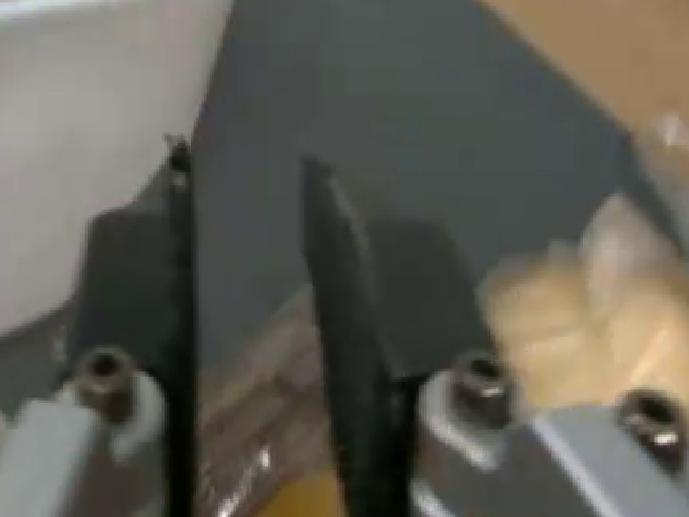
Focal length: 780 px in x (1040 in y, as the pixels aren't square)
**Can you tell how far pixel (224, 63) is from the camera?
a) 63.3 centimetres
b) 30.1 centimetres**
b)

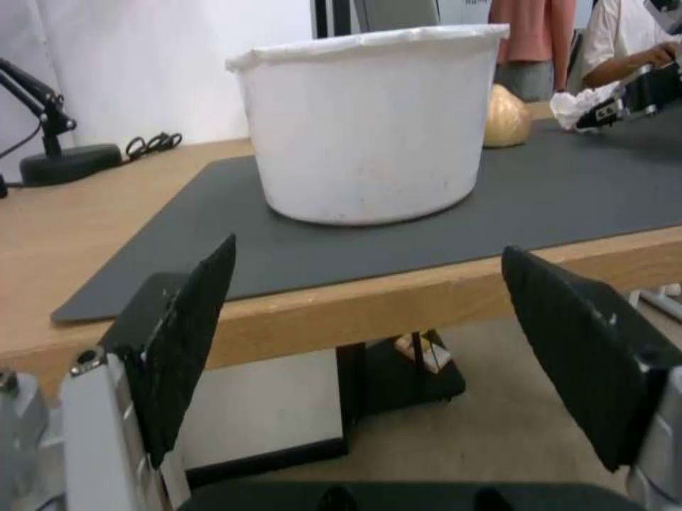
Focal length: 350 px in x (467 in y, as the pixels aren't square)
**Can you tell how far pixel (190, 174) is from the camera?
a) 29.5 centimetres
b) 48.6 centimetres**
b)

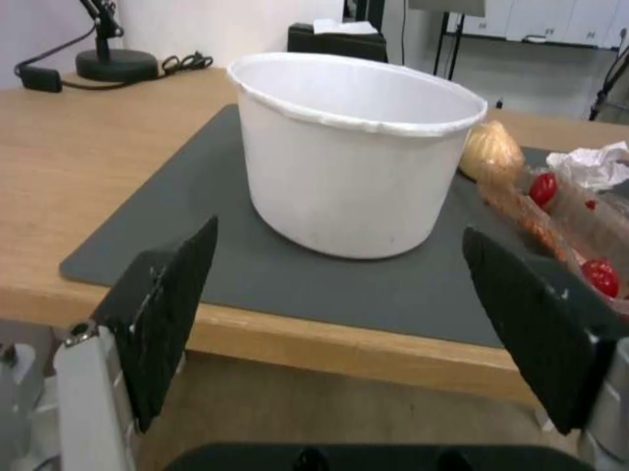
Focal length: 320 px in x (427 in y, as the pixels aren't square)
**Can you tell how far pixel (54, 161) is from the camera?
a) 61.4 centimetres
b) 34.8 centimetres
c) 108.6 centimetres**
b)

